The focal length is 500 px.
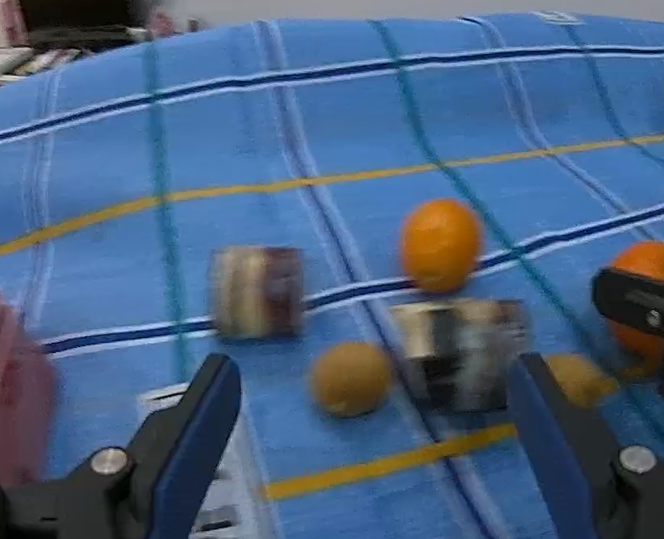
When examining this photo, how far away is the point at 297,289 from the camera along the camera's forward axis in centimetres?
17.5

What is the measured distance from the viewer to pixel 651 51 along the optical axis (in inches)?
12.47

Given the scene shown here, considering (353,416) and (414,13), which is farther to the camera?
(414,13)

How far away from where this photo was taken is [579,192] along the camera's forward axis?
9.79 inches

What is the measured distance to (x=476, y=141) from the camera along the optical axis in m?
0.29

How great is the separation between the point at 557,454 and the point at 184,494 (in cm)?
7.0

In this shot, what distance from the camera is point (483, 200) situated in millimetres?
247

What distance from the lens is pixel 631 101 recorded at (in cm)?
30.7

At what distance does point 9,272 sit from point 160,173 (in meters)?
0.10

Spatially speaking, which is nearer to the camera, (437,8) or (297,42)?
(297,42)

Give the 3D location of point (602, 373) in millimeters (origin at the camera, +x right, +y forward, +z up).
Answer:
(104, 167, -42)

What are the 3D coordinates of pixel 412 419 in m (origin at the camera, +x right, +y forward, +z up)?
(0.027, 0.162, -0.052)

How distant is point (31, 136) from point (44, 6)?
6.097 feet

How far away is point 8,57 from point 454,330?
2.24 m

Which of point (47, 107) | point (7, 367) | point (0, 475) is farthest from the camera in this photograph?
point (47, 107)

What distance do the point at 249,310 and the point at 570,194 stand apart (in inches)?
7.33

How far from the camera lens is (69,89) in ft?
0.89

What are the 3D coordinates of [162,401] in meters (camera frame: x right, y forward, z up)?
(-0.063, 0.171, -0.049)

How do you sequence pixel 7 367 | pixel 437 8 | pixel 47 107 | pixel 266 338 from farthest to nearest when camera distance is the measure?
1. pixel 437 8
2. pixel 47 107
3. pixel 266 338
4. pixel 7 367

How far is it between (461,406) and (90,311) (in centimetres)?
16.2

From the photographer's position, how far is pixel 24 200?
241 mm

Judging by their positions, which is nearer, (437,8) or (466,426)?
(466,426)

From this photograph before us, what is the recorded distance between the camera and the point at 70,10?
1480mm
